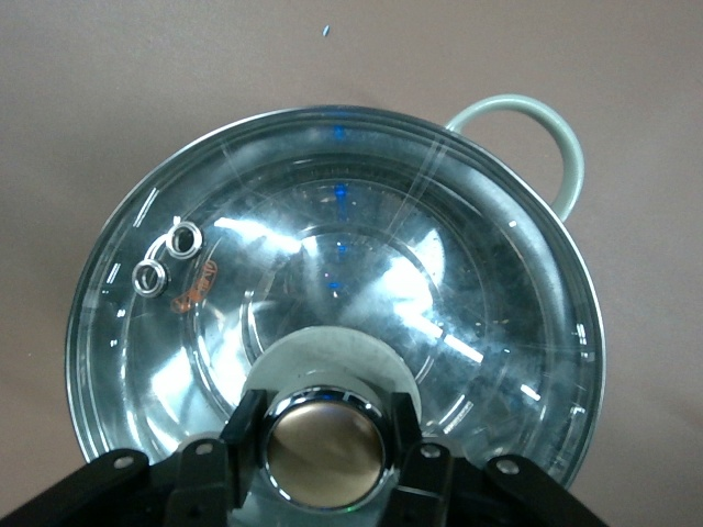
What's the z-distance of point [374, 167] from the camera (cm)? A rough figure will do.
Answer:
19 cm
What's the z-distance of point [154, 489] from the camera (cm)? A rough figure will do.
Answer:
11 cm
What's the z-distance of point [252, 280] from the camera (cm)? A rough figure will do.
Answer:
20 cm
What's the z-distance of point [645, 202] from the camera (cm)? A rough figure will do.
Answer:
31 cm
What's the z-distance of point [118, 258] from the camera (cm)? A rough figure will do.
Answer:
18 cm
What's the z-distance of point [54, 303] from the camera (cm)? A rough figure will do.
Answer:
32 cm
